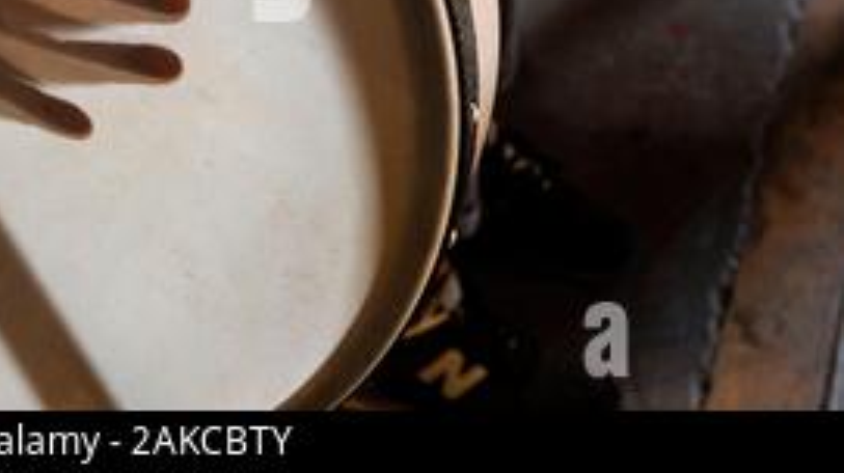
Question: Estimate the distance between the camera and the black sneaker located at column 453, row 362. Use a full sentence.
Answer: The camera is separated from the black sneaker located at column 453, row 362 by 138 centimeters.

